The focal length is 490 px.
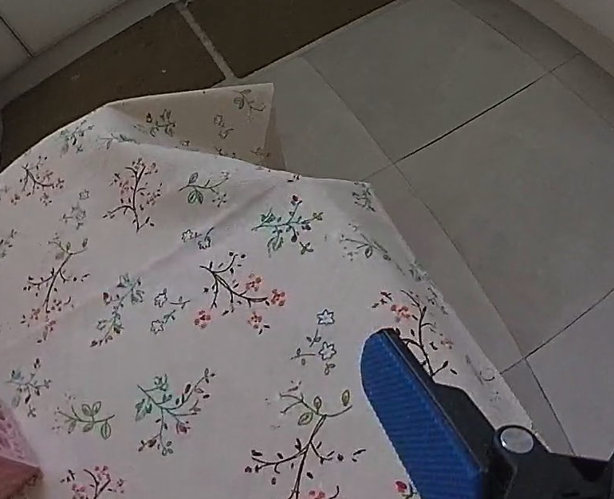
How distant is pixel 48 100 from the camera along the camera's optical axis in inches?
36.98

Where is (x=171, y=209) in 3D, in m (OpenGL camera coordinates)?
(-0.091, 0.027, -0.323)

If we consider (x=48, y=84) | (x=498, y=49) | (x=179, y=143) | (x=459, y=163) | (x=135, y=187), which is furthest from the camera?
(x=48, y=84)

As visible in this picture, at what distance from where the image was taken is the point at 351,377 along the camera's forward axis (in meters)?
0.241

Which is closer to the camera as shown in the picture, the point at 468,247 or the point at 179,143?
the point at 179,143

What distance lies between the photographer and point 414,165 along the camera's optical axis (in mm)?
622

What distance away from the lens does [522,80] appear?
25.30 inches

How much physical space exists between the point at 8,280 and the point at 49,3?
819 millimetres

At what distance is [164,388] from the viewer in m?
0.260

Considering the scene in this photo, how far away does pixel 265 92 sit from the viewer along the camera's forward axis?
472 millimetres

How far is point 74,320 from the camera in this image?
11.74 inches

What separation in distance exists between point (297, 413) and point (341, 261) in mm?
86

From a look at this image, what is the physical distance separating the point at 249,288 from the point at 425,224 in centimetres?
34.7

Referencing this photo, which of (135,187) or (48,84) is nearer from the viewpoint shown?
(135,187)

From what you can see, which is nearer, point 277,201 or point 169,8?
point 277,201

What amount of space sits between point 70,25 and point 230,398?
993 millimetres

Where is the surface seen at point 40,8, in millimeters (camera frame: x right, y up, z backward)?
(-545, 519, -842)

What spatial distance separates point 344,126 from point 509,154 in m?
0.237

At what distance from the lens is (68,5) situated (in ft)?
2.857

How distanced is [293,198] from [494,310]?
12.14 inches

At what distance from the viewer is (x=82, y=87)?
921 millimetres

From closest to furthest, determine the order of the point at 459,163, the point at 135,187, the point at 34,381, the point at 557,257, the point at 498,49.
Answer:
the point at 34,381 < the point at 135,187 < the point at 557,257 < the point at 459,163 < the point at 498,49

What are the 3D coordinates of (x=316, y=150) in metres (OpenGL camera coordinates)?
(0.016, 0.136, -0.675)
